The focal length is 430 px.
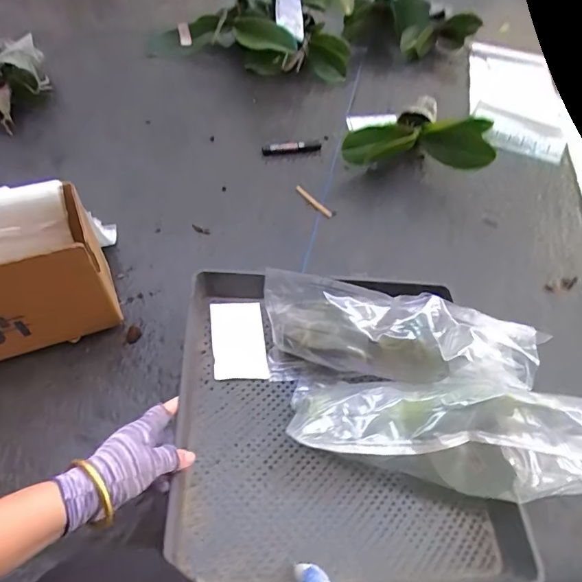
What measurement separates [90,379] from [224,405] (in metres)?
0.22

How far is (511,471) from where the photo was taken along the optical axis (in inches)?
21.17

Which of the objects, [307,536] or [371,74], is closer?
[307,536]

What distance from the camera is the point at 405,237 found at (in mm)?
805

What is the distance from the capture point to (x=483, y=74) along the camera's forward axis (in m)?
1.06

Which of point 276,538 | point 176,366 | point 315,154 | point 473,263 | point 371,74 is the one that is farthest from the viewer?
point 371,74

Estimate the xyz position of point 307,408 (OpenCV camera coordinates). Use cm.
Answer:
(2.1, 14.5, 53.3)

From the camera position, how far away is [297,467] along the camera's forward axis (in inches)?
21.45

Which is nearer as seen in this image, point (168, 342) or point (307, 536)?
point (307, 536)

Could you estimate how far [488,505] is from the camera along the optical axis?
1.816ft

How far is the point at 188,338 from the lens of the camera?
1.978 ft

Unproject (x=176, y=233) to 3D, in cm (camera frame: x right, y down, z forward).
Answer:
(-20.4, -10.2, 76.7)

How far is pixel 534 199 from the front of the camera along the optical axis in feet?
2.86

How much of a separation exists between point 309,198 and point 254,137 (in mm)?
175

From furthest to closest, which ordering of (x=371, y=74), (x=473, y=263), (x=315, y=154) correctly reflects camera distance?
1. (x=371, y=74)
2. (x=315, y=154)
3. (x=473, y=263)

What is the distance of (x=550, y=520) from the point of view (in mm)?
558

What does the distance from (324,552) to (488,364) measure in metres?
0.30

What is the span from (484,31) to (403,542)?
1.25m

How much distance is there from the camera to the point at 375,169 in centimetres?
88.2

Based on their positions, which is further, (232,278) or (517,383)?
(232,278)

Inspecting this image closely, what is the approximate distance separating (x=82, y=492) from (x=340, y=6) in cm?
109.1

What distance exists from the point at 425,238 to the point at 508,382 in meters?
0.34

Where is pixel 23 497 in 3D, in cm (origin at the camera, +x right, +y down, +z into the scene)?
(-22.5, 17.3, 36.4)
